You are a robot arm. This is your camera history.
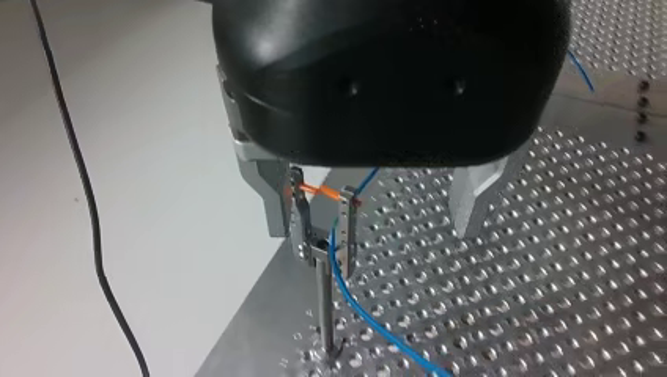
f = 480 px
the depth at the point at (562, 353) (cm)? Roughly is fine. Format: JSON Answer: {"value_cm": 32}
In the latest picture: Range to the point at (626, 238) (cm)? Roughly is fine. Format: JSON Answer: {"value_cm": 38}
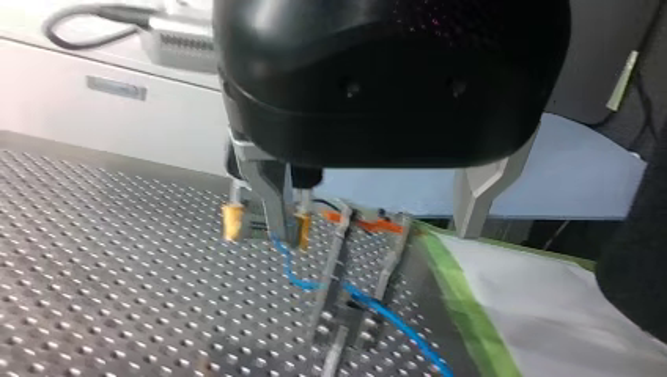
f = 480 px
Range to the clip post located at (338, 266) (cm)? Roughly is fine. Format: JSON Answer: {"value_cm": 19}
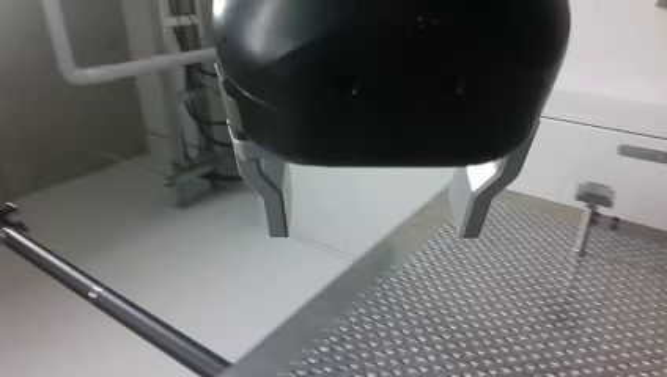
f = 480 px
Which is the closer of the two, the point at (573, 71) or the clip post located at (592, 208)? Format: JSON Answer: {"value": "clip post located at (592, 208)"}
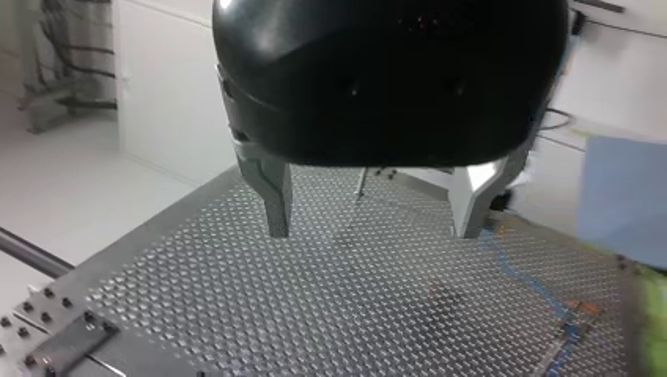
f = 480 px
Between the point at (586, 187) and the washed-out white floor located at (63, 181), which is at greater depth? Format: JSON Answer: {"value": "washed-out white floor located at (63, 181)"}
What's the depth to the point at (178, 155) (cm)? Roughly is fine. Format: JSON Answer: {"value_cm": 198}
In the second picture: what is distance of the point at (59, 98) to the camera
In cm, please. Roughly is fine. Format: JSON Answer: {"value_cm": 99}
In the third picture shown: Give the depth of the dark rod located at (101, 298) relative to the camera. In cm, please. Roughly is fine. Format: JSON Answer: {"value_cm": 63}
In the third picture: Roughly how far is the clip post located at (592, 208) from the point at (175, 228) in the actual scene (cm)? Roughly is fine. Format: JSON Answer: {"value_cm": 173}
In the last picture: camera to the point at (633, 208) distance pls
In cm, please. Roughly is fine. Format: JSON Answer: {"value_cm": 110}
